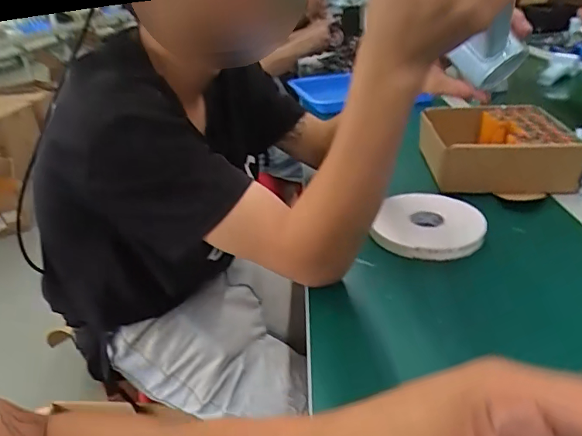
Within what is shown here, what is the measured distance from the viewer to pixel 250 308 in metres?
0.750

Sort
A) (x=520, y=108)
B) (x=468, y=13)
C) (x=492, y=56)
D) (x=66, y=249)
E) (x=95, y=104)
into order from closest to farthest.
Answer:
(x=468, y=13) → (x=492, y=56) → (x=95, y=104) → (x=66, y=249) → (x=520, y=108)

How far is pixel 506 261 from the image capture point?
1.745 feet

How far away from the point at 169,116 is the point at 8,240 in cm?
191.0

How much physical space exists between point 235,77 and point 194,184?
0.245 metres

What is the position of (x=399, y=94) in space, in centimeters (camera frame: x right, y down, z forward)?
(8.5, -9.7, 36.4)

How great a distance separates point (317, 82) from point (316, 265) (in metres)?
0.877

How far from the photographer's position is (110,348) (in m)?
0.679

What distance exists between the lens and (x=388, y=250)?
20.95 inches

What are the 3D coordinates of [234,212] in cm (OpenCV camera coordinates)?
(-5.6, -0.5, 44.9)

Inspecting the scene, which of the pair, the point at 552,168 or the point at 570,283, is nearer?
the point at 570,283

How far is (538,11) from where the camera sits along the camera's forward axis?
7.575 feet

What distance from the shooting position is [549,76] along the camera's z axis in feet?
4.043

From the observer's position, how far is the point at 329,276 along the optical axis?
49.3 centimetres

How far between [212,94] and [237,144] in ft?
0.913

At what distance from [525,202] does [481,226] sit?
0.111 m

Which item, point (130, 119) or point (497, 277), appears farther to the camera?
point (497, 277)

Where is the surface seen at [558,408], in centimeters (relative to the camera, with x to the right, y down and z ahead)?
(9.6, 6.8, 16.7)

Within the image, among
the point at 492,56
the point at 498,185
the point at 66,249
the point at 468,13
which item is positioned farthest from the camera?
the point at 498,185

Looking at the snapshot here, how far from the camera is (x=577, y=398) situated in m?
0.166

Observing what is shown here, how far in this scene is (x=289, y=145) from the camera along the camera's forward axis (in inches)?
29.69

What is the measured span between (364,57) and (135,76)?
0.250 meters
